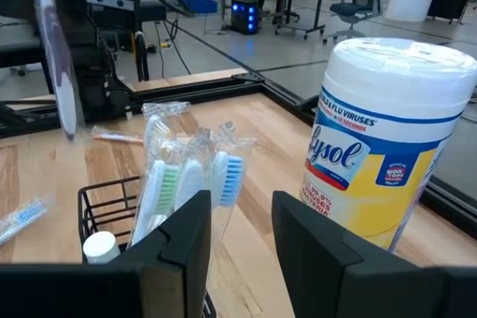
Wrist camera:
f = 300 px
[request] Project the fingertip-to-toothbrush seen at x=228, y=164 vector onto the approach axis: how long is it? Reply in plain English.
[reply] The toothbrush seen at x=228, y=164 lies ahead of the gripper tips, along the gripper axis, by 47mm.
